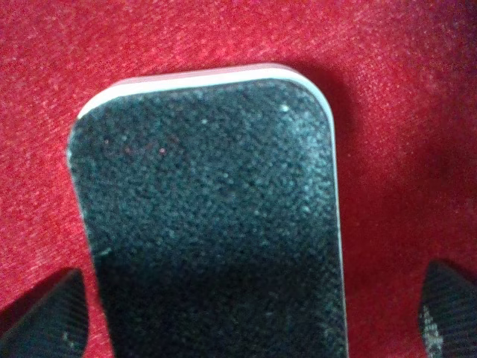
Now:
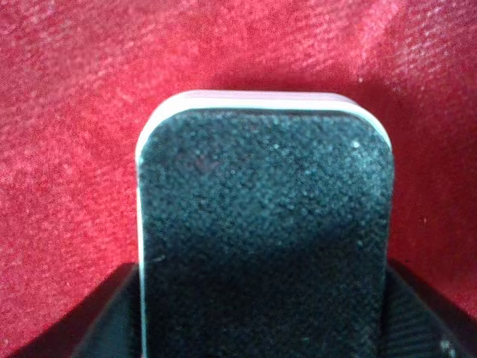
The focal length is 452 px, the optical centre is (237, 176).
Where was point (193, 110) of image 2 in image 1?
moved
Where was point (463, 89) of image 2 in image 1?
out of view
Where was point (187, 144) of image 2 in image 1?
moved
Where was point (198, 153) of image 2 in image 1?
moved
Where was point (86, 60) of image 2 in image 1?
out of view
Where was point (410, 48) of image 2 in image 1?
out of view
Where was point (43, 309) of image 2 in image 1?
out of view
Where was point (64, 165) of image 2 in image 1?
out of view
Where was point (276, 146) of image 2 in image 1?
moved
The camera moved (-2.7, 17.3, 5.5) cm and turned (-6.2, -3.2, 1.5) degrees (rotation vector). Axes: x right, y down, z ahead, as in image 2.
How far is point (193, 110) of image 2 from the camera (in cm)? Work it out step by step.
Same point in image 1: it moved, so can't triangulate
Depth ~ 9.6 cm
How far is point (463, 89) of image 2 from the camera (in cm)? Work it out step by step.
Same point in image 1: out of view, so can't triangulate
Depth ~ 13.8 cm
